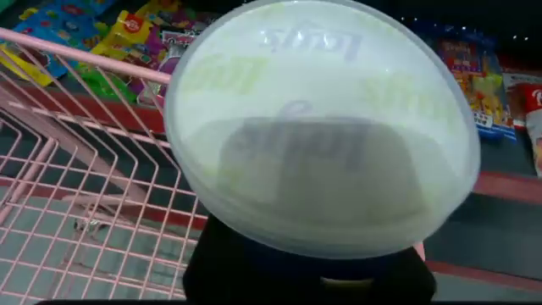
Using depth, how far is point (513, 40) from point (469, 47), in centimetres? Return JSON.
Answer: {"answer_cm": 12.7}
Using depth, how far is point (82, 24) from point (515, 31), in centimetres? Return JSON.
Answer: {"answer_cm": 78.7}
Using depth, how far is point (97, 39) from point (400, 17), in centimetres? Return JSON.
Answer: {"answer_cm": 54.9}
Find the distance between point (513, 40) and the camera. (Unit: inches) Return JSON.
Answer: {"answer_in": 20.9}
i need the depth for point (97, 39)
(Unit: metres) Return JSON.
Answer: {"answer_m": 0.464}
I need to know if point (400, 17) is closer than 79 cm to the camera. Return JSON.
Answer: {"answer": true}
